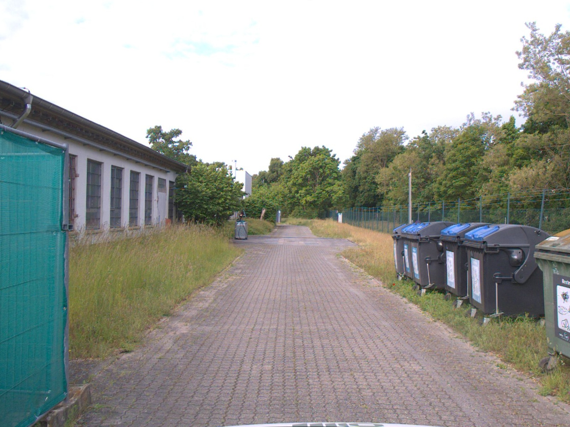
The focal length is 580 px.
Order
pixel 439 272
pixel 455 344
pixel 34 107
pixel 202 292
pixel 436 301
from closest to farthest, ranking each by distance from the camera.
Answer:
pixel 455 344, pixel 436 301, pixel 439 272, pixel 202 292, pixel 34 107

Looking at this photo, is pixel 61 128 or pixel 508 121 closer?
pixel 61 128

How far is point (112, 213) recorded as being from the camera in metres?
21.8

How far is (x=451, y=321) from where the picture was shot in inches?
345

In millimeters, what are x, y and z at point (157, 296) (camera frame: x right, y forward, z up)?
(-2204, 10065, -1366)

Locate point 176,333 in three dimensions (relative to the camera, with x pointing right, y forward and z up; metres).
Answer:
(-1.43, 7.66, -1.52)

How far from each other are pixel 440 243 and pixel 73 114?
10422 mm

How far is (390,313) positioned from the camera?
9638 mm

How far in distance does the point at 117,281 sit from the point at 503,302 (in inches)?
229

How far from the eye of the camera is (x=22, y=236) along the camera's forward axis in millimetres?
3675

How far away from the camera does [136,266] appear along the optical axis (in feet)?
33.3

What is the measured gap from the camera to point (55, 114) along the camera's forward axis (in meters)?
15.2

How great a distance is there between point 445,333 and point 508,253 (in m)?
1.41

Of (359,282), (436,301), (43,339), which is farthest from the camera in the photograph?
(359,282)

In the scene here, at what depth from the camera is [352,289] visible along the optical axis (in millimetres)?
13020

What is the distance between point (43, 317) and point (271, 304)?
275 inches

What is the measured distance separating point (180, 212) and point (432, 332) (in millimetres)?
28296

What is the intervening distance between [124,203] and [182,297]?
1334 centimetres

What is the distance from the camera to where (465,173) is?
6043 centimetres

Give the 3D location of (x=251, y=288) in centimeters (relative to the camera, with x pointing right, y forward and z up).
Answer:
(-76, 1310, -161)

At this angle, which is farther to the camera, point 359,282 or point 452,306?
point 359,282

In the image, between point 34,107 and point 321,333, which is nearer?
point 321,333

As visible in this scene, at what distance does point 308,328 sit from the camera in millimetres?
8018
